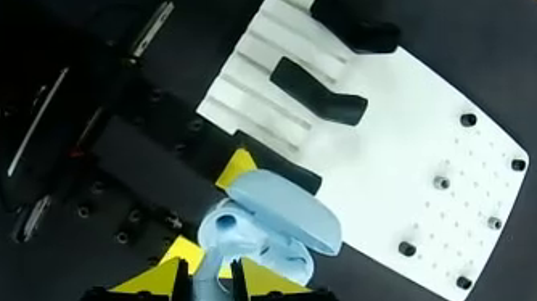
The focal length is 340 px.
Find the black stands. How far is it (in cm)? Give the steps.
Location: (317, 94)
Opposite edges: (272, 71), (360, 117)
Size in pixels = sqrt((360 - 272)^2 + (117 - 71)^2) = 99 px
Actual size ≈ 6.6 cm
Distance = focal length * actual size / size in pixels = 340 * 6.6 / 99 = 22.7 cm
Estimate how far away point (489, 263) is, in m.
0.235
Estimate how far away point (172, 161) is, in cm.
25.6
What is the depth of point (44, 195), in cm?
13.4
